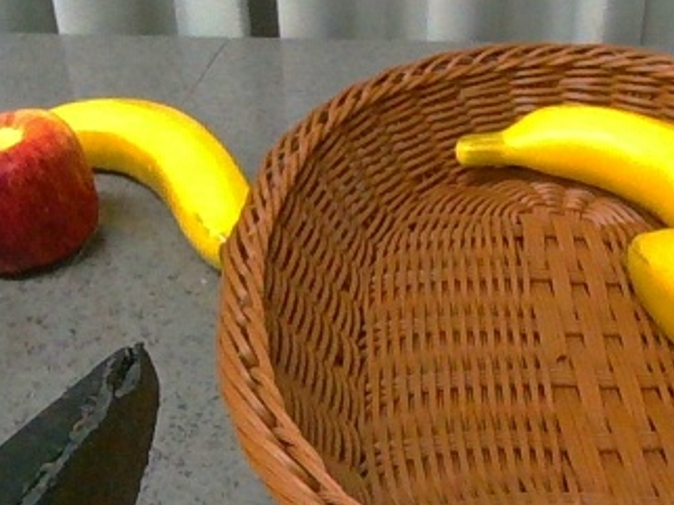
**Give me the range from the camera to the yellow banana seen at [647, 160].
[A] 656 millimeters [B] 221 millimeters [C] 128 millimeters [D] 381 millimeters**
D

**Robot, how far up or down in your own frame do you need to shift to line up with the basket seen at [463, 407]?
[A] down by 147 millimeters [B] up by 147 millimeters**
A

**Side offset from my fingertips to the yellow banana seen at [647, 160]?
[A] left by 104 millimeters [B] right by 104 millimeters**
B

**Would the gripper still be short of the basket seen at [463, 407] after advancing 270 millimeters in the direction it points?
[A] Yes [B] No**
B

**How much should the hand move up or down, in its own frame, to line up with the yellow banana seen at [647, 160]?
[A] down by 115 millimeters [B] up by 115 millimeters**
A

